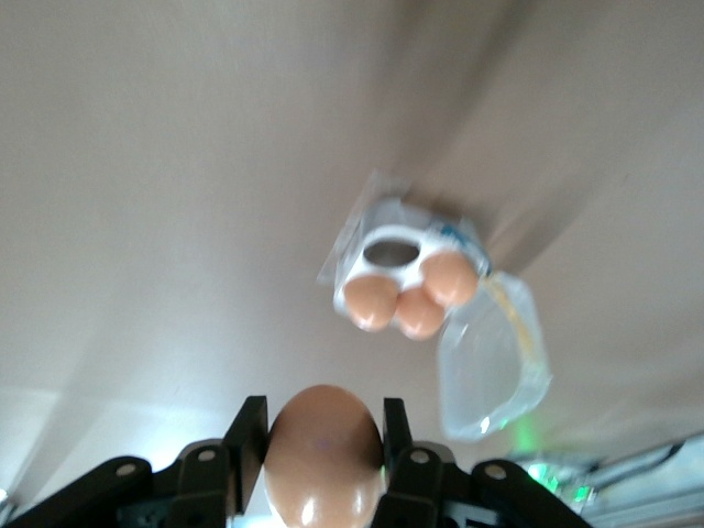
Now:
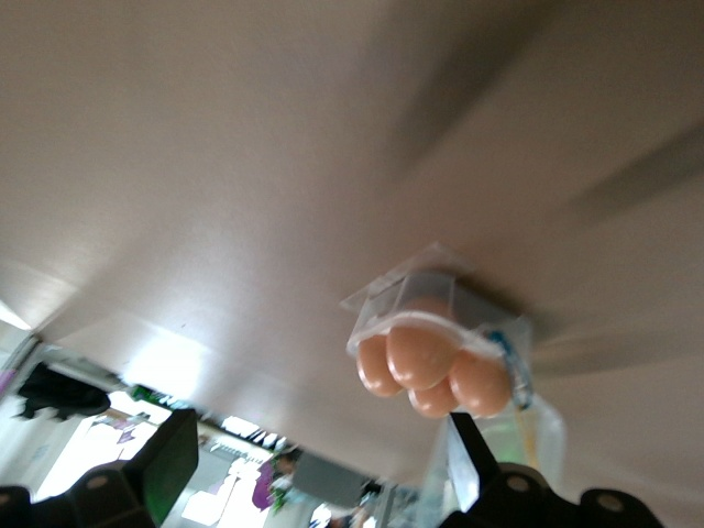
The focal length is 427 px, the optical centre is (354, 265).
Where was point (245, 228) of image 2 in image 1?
[218, 226]
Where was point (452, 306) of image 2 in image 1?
[405, 219]
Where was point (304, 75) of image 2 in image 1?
[236, 50]
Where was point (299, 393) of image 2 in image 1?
hidden
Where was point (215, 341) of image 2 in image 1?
[212, 397]
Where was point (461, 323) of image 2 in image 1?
[416, 228]
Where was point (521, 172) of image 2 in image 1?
[410, 74]
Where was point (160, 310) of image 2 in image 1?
[151, 380]
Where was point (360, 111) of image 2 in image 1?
[284, 67]
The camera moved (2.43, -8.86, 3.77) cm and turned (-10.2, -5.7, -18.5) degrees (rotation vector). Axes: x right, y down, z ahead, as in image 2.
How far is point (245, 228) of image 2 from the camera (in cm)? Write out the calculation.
Match in image 1: (218, 226)
Lens distortion: small
Corrected for the turn = (218, 226) rotated by (10.2, 5.7, 18.5) degrees = (290, 115)
Disparity in y = 115 − 228 = -113 px
Pixels from centre = 115 − 265 = -150 px
Depth = (focal length × move down − pixels from centre × move ahead) ÷ disparity = (427 × (-8.86) − (-150) × 3.77) ÷ (-113) = (-3783.22 − (-565.5)) ÷ (-113) = -3217.72 ÷ (-113) = 28.5 cm
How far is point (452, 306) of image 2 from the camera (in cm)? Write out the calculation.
Match in image 1: (405, 219)
Lens distortion: small
Corrected for the turn = (405, 219) rotated by (10.2, 5.7, 18.5) degrees = (476, 166)
Disparity in y = 166 − 306 = -140 px
Pixels from centre = 166 − 265 = -99 px
Depth = (focal length × move down − pixels from centre × move ahead) ÷ disparity = (427 × (-8.86) − (-99) × 3.77) ÷ (-140) = (-3783.22 − (-373.23)) ÷ (-140) = -3409.99 ÷ (-140) = 24.4 cm
